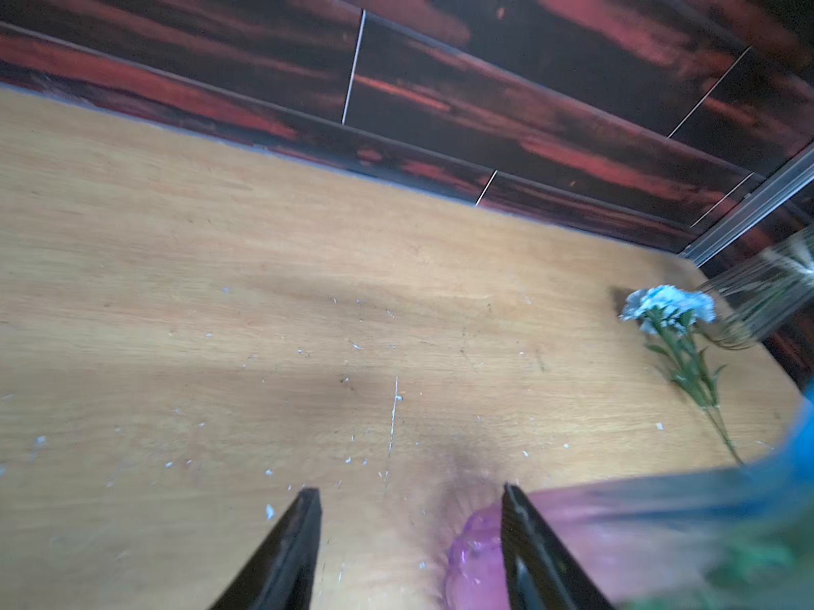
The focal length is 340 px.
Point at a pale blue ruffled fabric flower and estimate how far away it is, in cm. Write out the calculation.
Location: (664, 297)
Opposite edges: (666, 325), (671, 285)
Apparent size = √((671 − 666)² + (325 − 285)²) = 40 px
Real size ≈ 5.0 cm
Distance from the camera = focal length × real size ÷ apparent size = 340 × 5.0 ÷ 40 = 42.5 cm
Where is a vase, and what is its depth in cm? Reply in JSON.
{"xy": [796, 270], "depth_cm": 44.2}
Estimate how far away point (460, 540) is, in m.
0.229
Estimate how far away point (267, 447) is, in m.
0.222
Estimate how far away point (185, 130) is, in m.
0.385
